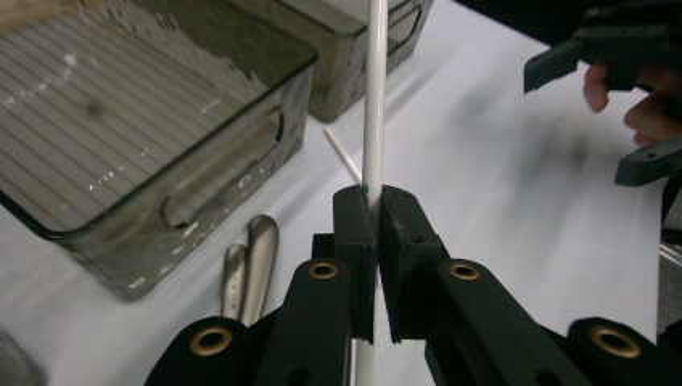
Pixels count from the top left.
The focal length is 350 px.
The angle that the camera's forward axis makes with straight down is 35 deg.
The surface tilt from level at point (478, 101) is 0 deg.
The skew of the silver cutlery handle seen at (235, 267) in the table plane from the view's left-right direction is 84 deg.
